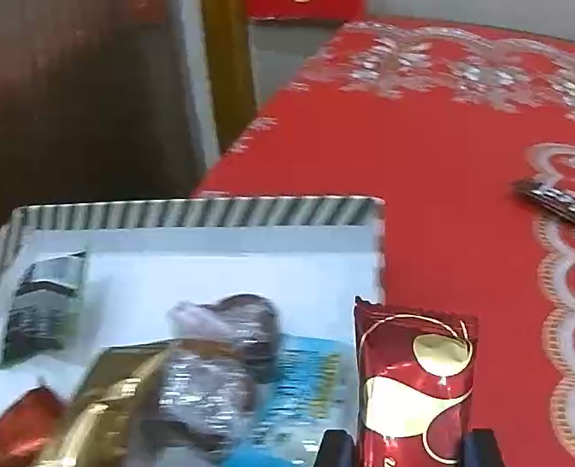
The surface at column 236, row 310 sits 21.9 cm from the camera.
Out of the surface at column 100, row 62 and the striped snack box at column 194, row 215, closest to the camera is the striped snack box at column 194, row 215.
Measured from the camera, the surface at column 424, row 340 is 12.9 cm away.
